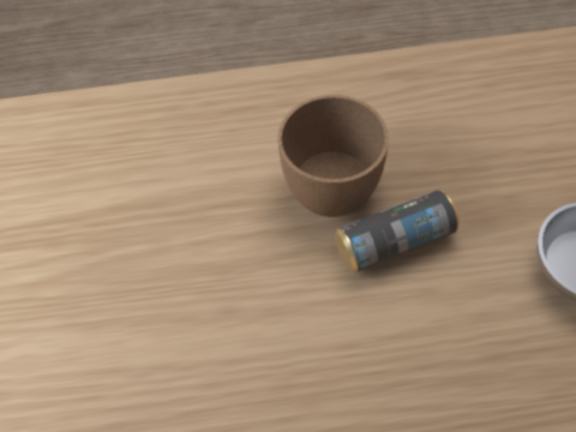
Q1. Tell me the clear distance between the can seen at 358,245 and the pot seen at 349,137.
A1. 0.020 m

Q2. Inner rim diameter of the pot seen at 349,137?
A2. 0.115 m

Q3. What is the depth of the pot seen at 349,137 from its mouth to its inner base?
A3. 0.088 m

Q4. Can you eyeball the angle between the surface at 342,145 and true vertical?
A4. 18 degrees

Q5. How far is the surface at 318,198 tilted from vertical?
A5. 5 degrees

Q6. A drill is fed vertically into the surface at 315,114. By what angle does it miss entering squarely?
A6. 88 degrees

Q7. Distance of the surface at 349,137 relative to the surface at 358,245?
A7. 0.162 m

